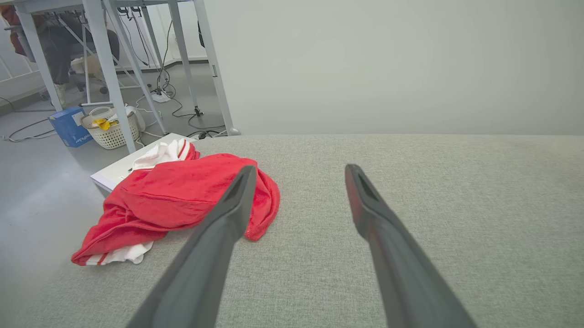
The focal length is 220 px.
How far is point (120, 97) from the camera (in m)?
0.85
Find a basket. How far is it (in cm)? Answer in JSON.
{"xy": [108, 137], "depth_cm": 105.0}
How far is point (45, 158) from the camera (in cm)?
110.2
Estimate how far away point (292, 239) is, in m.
0.24
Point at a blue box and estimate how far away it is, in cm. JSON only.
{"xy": [65, 119], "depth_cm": 107.9}
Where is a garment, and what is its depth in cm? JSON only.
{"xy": [161, 202], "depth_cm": 23.0}
